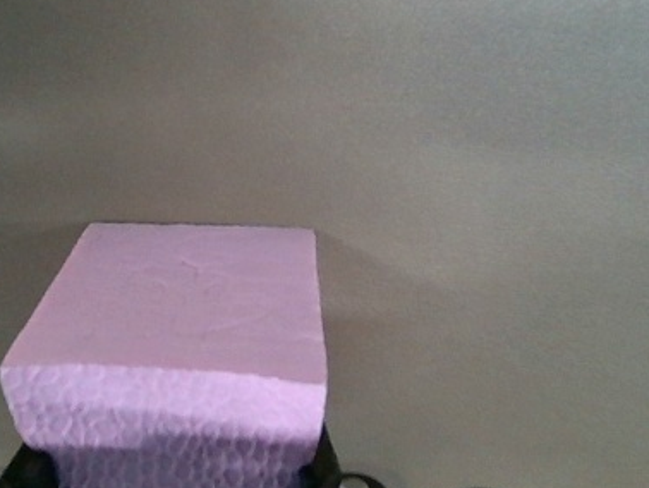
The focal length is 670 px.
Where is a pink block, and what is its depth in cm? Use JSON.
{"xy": [163, 370], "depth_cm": 11.5}
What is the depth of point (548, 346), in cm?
17.6
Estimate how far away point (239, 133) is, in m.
0.166
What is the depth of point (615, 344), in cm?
17.3
